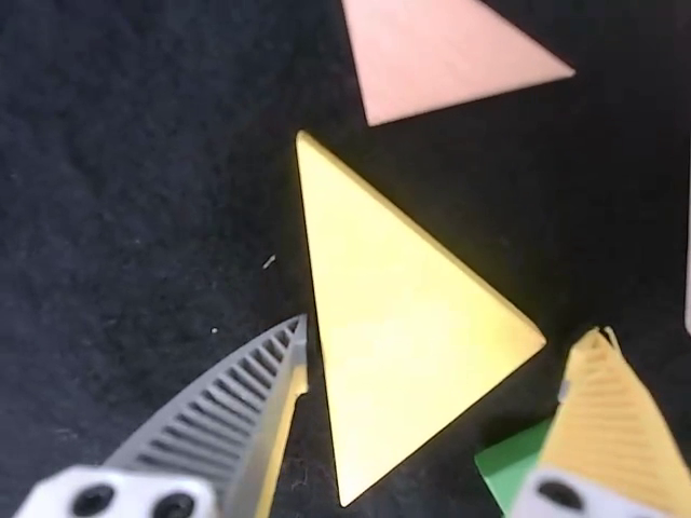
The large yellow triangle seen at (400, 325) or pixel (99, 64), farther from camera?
The large yellow triangle seen at (400, 325)
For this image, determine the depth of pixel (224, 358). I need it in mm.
110 millimetres
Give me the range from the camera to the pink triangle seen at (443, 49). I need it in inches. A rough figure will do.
3 inches
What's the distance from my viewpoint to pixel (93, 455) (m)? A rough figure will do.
0.12 metres
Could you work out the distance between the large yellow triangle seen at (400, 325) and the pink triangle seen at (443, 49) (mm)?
54 millimetres
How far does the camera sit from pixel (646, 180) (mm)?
93 millimetres
